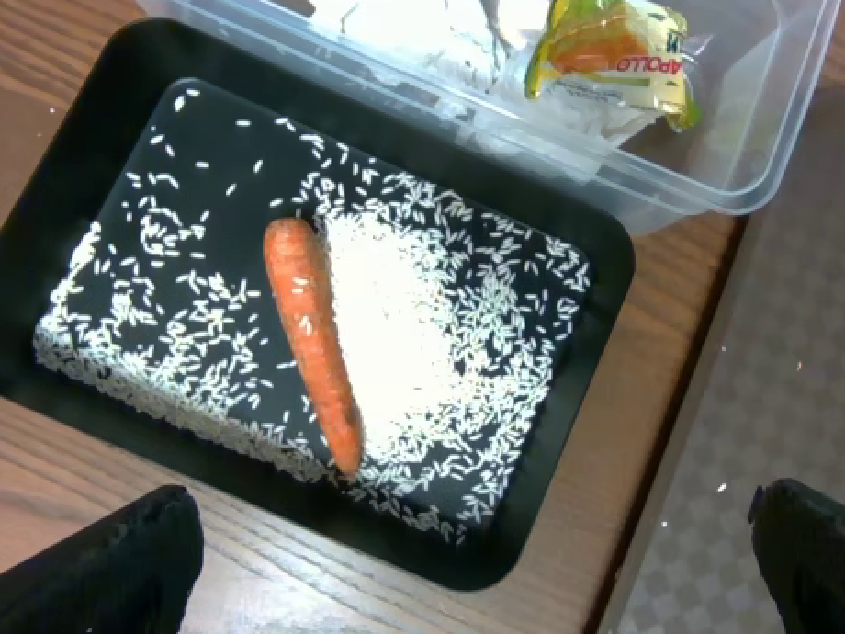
Is the carrot's width under 4 centimeters?
a: No b: Yes
b
Please tell me the depth of the wrapper as seen from the camera.
a: 29.8 centimeters b: 17.9 centimeters
a
Checking: how far is the wrapper at [618, 46] from the black tray at [8, 304]?
a: 32.1 centimeters b: 68.4 centimeters
a
what is distance of the black tray to the camera
a: 41.7 centimeters b: 61.9 centimeters c: 28.1 centimeters
c
